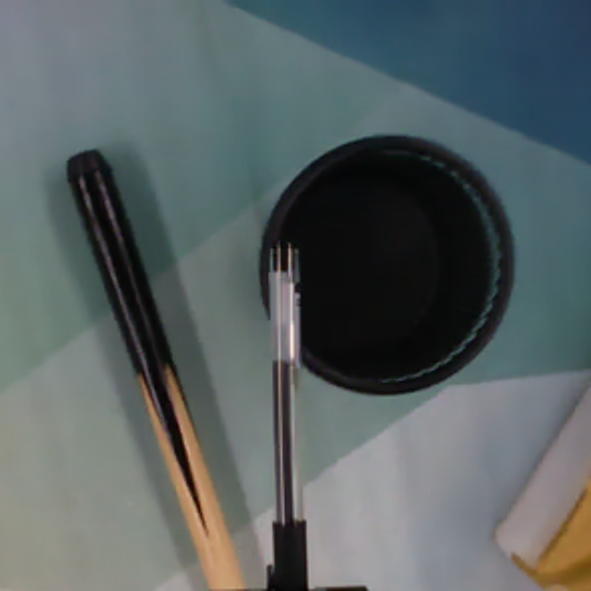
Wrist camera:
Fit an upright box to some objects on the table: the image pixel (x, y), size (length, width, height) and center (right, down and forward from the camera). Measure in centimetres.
1. black and wooden stick: [95, 191]; [20.3, 1.9, 1.7]; [-6.1, 3.8, 40.2] cm
2. black pen holder cup: [405, 247]; [8.9, 8.2, 9.4]; [3.2, -1.3, 36.8] cm

